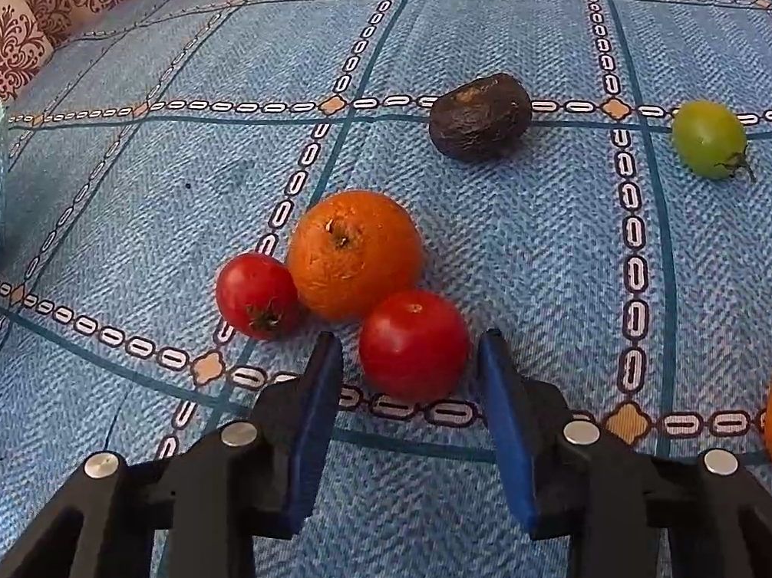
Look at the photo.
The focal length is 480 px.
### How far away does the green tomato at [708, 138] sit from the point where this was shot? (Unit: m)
0.139 m

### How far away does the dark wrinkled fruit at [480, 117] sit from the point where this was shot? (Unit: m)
0.158 m

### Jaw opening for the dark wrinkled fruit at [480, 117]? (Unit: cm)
3.9 cm

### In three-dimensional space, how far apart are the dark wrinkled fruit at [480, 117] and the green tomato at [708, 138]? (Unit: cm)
8.2 cm

